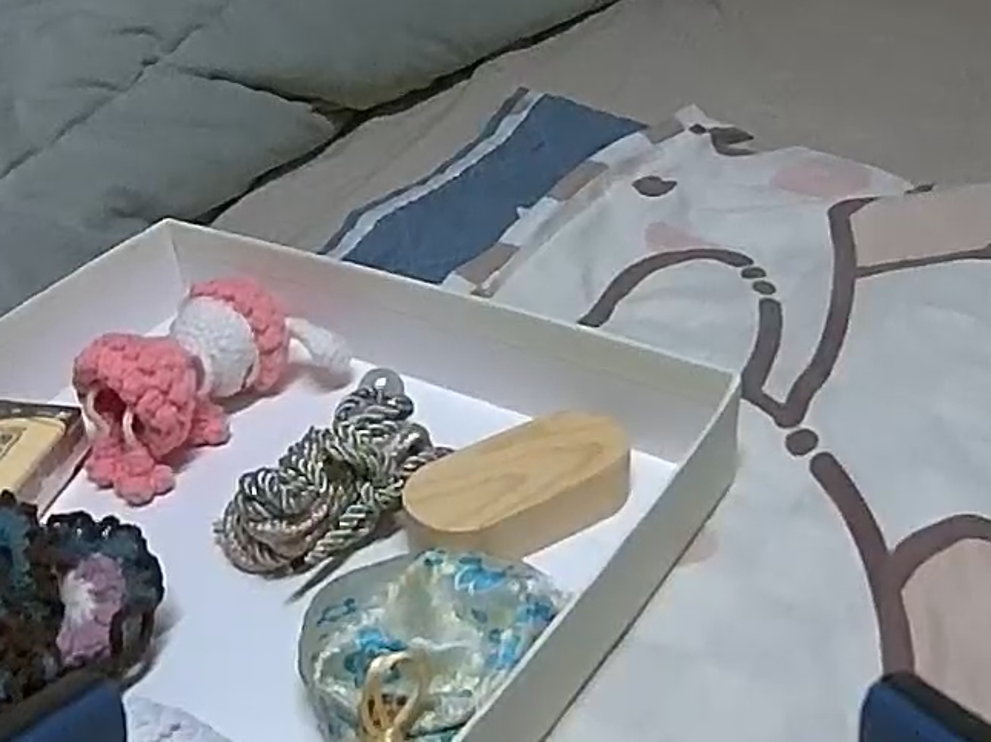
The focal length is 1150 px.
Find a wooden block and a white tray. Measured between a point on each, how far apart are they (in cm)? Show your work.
Wooden block: at (518, 507), depth ≈ 40.1 cm
White tray: at (587, 612), depth ≈ 34.5 cm
Gap across the image ≈ 3.4 cm
Depth gap = 40.1 - 34.5 = 5.6 cm
Distance = √(gap across the image² + depth gap²) = √(3.4² + 5.6²) = 6.6 cm
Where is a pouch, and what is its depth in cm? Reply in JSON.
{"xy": [426, 642], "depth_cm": 34.7}
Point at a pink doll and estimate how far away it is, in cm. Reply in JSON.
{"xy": [172, 397], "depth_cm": 44.1}
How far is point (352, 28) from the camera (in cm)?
71.8
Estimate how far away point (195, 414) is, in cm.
47.1
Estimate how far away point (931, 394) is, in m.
0.461
